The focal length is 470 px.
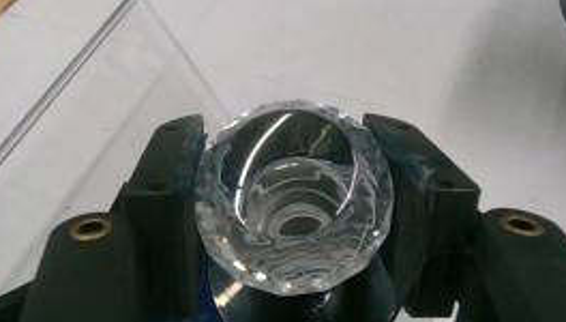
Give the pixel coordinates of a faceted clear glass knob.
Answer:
[294,202]

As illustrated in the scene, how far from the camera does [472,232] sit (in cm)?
8.4

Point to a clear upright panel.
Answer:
(35,157)

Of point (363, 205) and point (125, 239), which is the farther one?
point (363, 205)

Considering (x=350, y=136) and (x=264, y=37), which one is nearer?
(x=350, y=136)

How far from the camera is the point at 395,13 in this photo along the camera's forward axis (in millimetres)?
307

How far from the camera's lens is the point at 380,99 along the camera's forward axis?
268mm

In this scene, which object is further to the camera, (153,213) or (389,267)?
(389,267)

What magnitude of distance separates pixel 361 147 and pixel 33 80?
0.271 m

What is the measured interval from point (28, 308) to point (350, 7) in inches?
11.53

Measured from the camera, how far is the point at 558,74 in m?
0.269

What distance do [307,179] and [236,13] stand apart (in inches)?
9.50

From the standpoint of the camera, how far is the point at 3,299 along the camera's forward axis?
0.234 ft

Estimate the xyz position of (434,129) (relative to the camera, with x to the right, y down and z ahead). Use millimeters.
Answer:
(80, -16, 254)

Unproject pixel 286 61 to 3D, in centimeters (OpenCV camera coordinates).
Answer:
(0.1, -6.1, 29.0)

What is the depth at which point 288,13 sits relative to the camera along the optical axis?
1.032 ft

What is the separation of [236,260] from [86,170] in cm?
19.4

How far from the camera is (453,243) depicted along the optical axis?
8.5 centimetres

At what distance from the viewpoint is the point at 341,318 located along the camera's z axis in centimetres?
10.8
